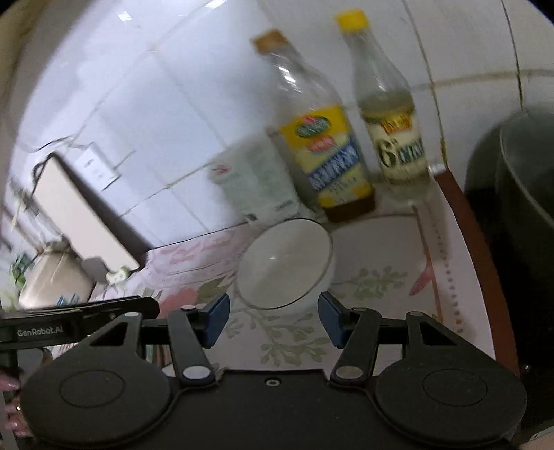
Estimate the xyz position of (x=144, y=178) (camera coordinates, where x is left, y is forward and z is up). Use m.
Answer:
(0.237, 0.432, 0.116)

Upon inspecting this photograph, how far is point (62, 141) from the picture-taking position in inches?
14.83

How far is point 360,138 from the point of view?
1.029ft

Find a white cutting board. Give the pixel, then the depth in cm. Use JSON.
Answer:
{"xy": [83, 211], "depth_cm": 48.0}

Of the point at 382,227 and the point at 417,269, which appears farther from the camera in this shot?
the point at 382,227

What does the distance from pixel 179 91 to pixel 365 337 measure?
36.8 cm

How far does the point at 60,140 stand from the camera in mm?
375

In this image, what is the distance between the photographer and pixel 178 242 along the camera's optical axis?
0.557m

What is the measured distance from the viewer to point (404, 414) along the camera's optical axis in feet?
0.131

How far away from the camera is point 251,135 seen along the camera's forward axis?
33.7cm

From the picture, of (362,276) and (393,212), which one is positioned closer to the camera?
(362,276)

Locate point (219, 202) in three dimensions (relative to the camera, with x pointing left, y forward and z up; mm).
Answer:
(93, 451, 67)

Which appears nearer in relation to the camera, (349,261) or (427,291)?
(427,291)

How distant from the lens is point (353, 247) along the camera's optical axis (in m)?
0.315

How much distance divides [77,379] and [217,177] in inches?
13.90

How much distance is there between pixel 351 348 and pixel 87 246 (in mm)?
722

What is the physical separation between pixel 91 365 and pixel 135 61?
392 millimetres

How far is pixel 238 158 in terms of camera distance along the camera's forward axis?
0.349 m
